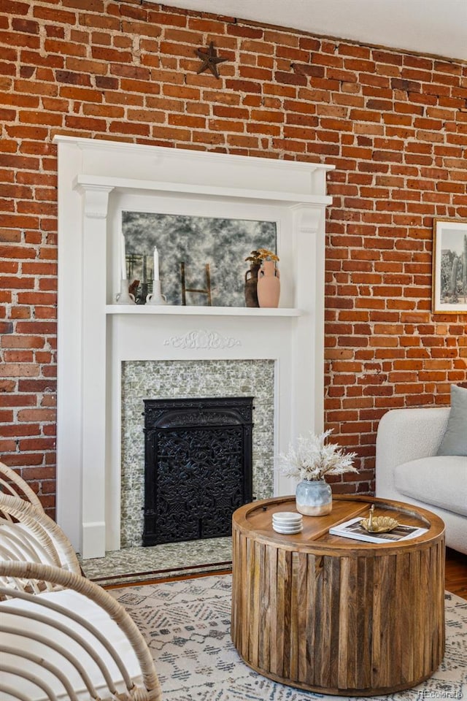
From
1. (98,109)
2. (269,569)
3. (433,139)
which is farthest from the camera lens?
(433,139)

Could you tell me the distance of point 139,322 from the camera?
3.73 m

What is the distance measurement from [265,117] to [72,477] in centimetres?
236

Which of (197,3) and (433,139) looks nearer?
(197,3)

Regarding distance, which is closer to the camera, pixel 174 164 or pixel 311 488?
pixel 311 488

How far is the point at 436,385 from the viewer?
4.60 m

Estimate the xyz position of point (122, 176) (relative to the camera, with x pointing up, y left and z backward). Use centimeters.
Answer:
(94, 60, -368)

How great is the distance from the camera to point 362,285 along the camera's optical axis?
14.3 ft

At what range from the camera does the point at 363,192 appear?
4352 millimetres

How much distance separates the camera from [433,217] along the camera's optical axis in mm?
4555

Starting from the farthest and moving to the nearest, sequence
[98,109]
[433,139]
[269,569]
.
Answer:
[433,139] → [98,109] → [269,569]

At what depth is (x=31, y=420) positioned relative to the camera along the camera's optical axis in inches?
142

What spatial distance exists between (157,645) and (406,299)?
2.80 m

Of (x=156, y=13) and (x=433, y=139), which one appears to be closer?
(x=156, y=13)

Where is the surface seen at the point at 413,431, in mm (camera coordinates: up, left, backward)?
(-471, -1042, -3953)

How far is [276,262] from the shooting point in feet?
13.2

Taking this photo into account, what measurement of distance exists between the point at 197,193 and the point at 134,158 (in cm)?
39

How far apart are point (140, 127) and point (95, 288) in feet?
3.14

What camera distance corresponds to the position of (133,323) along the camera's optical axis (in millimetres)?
3719

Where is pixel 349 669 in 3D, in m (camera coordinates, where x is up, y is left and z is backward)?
(-1.03, -0.38, -2.21)

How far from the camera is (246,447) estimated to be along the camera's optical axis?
13.0ft

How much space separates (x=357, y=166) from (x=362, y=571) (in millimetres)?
2846

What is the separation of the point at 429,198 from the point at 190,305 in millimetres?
1857
